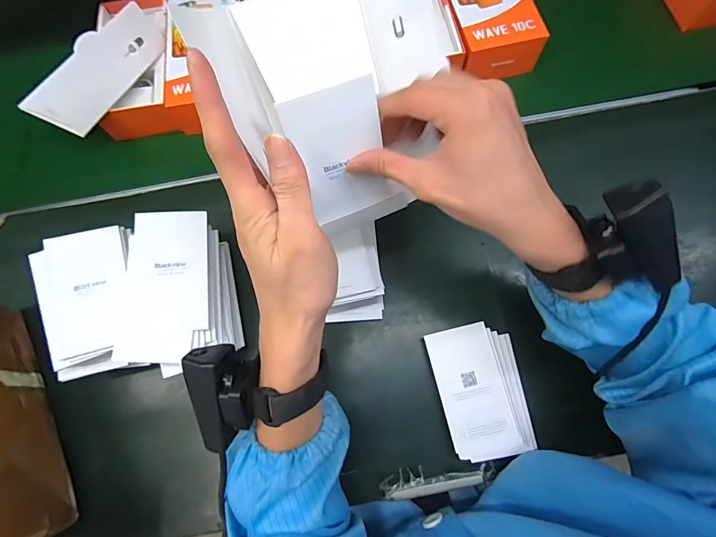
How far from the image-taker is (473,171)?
0.237m

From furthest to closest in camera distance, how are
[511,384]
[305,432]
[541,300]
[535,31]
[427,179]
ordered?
[535,31] → [511,384] → [541,300] → [305,432] → [427,179]

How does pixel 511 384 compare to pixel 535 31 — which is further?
pixel 535 31

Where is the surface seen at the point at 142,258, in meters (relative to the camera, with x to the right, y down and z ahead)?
(-0.211, -0.009, 0.378)

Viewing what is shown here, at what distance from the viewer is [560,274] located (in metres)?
0.270

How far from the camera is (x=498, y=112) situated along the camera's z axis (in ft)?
0.742

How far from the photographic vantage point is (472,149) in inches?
9.16

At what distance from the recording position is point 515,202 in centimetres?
23.9

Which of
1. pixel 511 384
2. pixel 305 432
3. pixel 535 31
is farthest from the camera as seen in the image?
pixel 535 31

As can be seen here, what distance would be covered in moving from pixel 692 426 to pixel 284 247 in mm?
301

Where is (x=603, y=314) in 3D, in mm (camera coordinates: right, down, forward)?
(177, 34, 279)

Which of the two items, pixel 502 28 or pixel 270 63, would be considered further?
pixel 502 28

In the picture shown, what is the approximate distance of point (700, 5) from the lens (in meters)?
0.499

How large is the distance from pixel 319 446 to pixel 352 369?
14.6cm

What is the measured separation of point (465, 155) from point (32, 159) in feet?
2.490

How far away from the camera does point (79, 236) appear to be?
0.381 meters

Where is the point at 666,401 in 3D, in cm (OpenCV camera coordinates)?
(22.6, 9.8, 28.4)

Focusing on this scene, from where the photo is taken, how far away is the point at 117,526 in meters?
0.395

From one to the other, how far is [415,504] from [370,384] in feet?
0.498

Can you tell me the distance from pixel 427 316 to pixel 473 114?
26.0 centimetres

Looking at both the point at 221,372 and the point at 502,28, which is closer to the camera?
the point at 221,372

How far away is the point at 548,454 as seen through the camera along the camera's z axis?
1.130 feet

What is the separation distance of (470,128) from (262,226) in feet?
0.442
